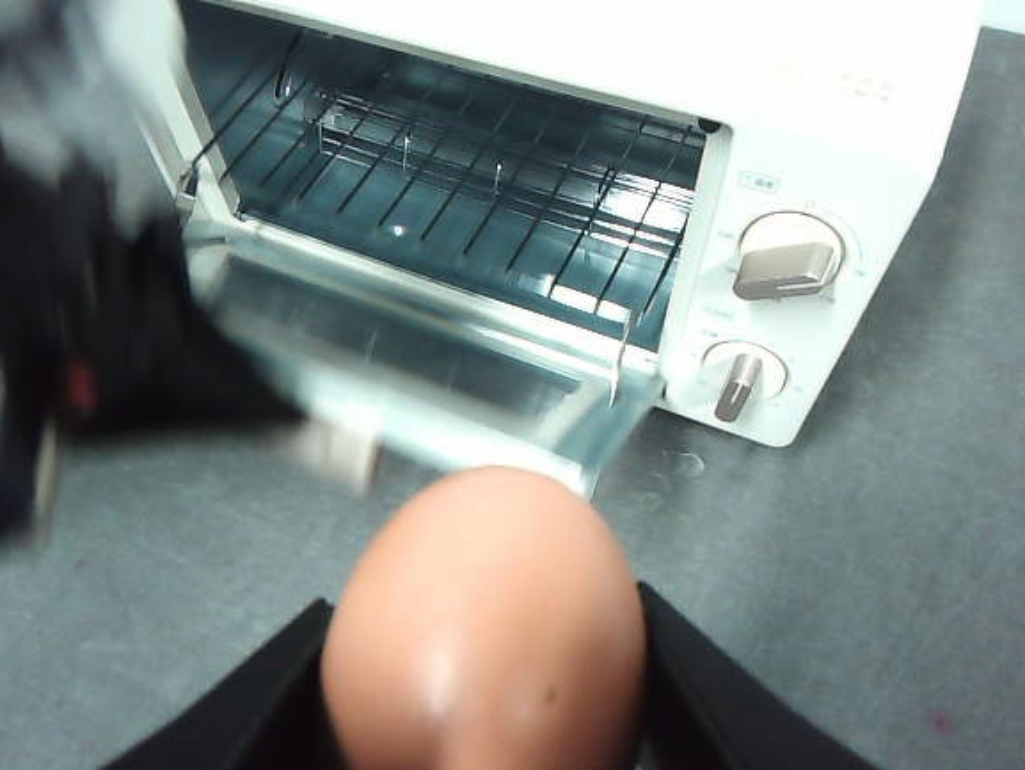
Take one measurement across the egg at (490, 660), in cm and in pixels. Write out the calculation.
Real size ≈ 3.9 cm
Edge pixels: (322, 660), (643, 660)
Size in the image = 643 - 322 = 321 px
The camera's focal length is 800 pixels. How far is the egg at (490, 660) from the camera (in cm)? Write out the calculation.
Depth = focal length · real size / size in the image = 800 · 3.9 / 321 = 9.7 cm
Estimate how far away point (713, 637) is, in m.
0.375
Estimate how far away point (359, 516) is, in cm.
41.5
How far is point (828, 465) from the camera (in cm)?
41.9
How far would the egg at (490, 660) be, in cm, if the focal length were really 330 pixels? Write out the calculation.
Depth = focal length · real size / size in the image = 330 · 3.9 / 321 = 4.0 cm
